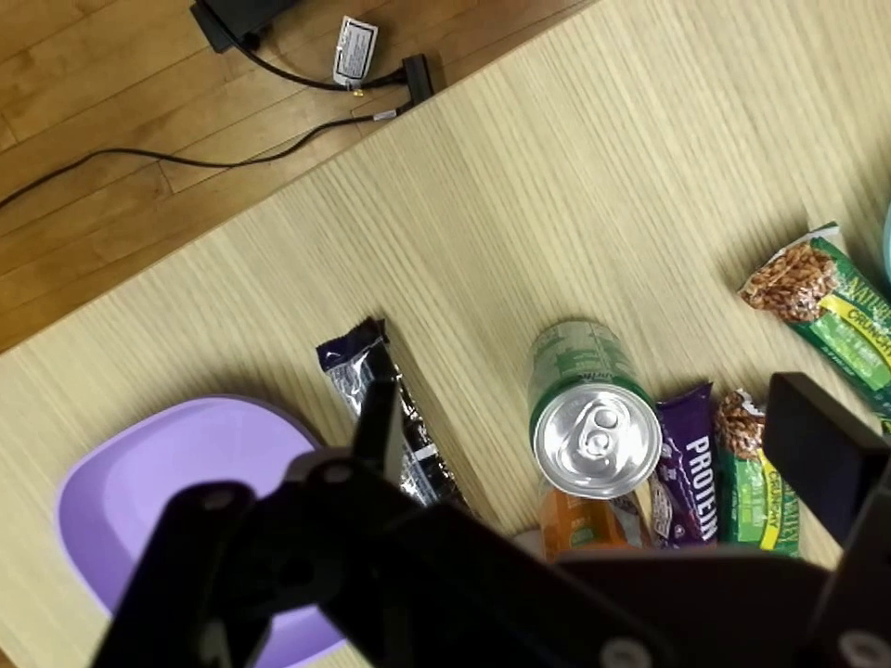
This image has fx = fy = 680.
<question>Judging by the image, how wide do you think the Sprite can seen at <596, 434> is? Give it in inches.</question>
<answer>2.0</answer>
<question>Looking at this photo, what's the depth of the Nature Valley Crunchy bar seen at <810, 286>? Give it in inches.</question>
<answer>13.5</answer>
<question>Could you tell me how far apart the Nature Valley Crunchy bar seen at <810, 286> and the Sprite can seen at <596, 434> really are? Give it in inches.</question>
<answer>5.8</answer>
<question>What is the distance between the camera and the Sprite can seen at <596, 434>? Give it in inches.</question>
<answer>11.3</answer>
